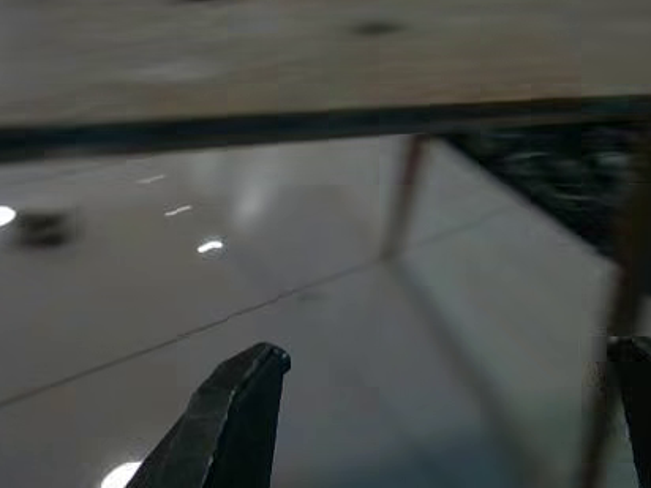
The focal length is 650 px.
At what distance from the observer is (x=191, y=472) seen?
7.4cm

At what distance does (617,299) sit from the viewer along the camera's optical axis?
67.6 centimetres

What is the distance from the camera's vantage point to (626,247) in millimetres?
639

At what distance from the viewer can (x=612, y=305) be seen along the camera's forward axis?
0.686m

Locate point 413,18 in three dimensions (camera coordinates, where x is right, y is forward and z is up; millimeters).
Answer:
(61, 443, 154)

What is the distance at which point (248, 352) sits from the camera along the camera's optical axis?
11.8 centimetres

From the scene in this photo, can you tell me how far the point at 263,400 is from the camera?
0.310 ft

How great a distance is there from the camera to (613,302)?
0.682m

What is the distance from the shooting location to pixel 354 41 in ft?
1.282

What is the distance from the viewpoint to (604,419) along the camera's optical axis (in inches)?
29.24
